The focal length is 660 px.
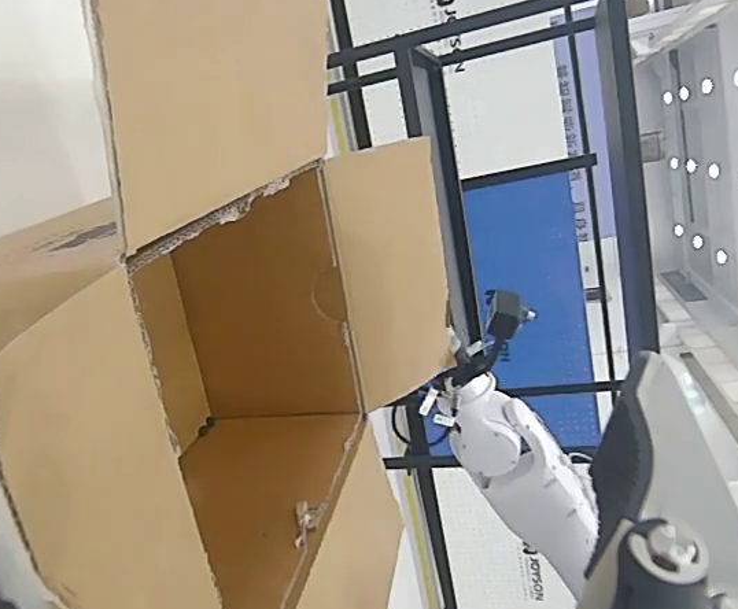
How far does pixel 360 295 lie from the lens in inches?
22.57

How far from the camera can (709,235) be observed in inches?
250.30

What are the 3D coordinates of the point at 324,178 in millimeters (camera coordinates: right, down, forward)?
(-36, -100, 527)

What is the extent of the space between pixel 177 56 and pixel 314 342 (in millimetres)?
338

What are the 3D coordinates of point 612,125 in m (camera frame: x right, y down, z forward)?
(0.407, -0.299, 1.141)

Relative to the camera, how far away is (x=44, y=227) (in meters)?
0.400

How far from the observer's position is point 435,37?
109.8cm

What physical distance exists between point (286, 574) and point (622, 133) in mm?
955

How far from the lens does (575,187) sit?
125.78 inches

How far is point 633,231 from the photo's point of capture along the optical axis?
3.796ft

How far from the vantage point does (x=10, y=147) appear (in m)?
0.413

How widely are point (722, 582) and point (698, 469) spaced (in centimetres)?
1.9

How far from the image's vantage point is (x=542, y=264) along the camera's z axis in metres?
3.316

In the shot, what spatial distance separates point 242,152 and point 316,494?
0.838ft

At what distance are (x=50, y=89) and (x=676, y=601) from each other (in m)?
0.499

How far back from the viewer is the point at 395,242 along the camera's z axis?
60.0cm

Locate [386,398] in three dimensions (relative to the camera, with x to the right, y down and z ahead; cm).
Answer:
(1.6, 8.7, 61.0)
